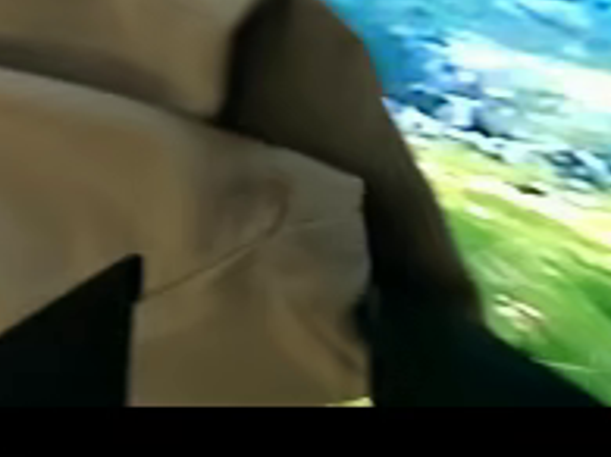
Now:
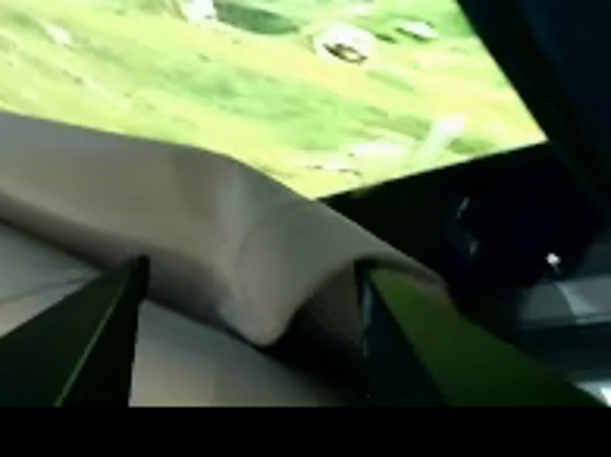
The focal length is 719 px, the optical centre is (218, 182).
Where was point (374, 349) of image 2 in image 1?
on the gripper
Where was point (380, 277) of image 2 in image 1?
on the gripper
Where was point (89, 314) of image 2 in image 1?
on the gripper
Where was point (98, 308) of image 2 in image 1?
on the gripper
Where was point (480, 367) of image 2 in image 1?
on the gripper
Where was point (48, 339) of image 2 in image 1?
on the gripper
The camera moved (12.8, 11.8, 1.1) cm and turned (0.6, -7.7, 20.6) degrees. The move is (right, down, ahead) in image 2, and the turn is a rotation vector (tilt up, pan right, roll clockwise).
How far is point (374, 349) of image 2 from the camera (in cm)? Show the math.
Same point in image 1: it moves with the camera, so can't triangulate
Depth ≈ 14.8 cm
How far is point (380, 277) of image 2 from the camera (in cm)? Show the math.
Same point in image 1: it moves with the camera, so can't triangulate
Depth ≈ 15.3 cm
